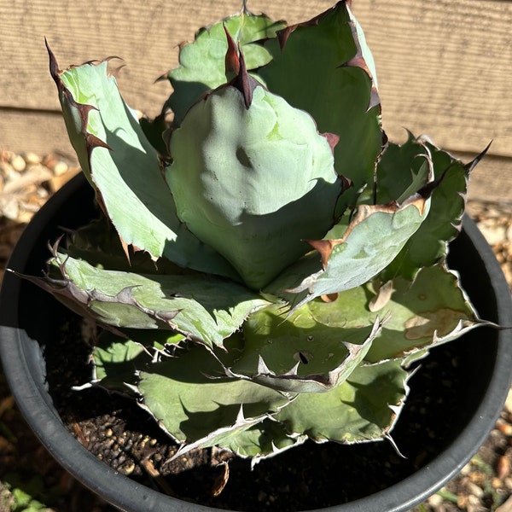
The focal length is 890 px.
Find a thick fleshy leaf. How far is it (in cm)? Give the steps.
Position in the image: (154, 299)
Opposite edges: (32, 279), (264, 305)
Span in pixels = sqrt((264 - 32)^2 + (305 - 279)^2) = 233 px
Physical span: about 13.0 cm
Depth = focal length * physical span / span in pixels = 890 * 13.0 / 233 = 49.7 cm
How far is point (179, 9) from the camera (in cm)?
70.8
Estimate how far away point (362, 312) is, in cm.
55.0
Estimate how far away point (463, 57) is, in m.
0.710
